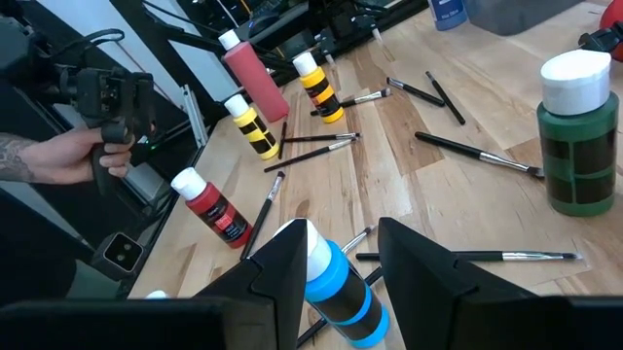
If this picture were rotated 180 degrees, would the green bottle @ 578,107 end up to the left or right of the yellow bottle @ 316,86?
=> left
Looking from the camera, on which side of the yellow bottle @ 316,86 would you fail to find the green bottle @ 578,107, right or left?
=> left
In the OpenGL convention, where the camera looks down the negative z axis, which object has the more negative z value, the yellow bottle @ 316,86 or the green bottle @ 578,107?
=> the yellow bottle
